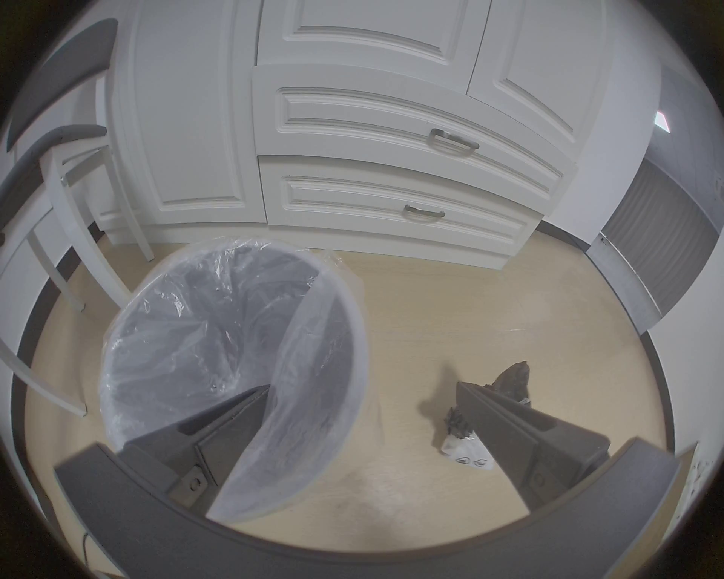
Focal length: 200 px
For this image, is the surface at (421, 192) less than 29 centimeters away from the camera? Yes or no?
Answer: no
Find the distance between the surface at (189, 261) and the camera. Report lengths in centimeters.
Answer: Depth: 16 centimeters.
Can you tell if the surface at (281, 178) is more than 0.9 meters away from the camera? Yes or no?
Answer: no
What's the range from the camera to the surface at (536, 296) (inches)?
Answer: 24 inches or so.
